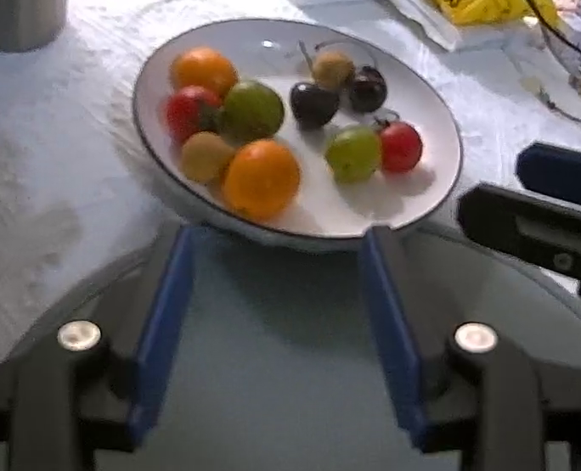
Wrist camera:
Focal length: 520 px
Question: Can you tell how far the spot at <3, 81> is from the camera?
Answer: approx. 10.4in

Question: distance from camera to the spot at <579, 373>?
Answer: approx. 3.0in

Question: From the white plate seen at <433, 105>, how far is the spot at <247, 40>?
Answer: approx. 4.8in

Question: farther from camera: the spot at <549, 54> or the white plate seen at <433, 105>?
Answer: the spot at <549, 54>

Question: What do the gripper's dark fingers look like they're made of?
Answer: Probably plastic or rubber

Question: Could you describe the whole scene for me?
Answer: A white dish of red, green, orange, tan and dark fruit-like items sits on a pale, wrinkled covering. Two dark gripper fingers reach in from the bottom, with a grey rounded surface visible between them. Something bright yellow lies near the top right corner, and another dark object juts in from the right edge.

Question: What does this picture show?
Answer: A shallow white dish with a dark rim holds a mix of small colourful fruits, possibly artificial, with a gripper's dark fingers in front of it.

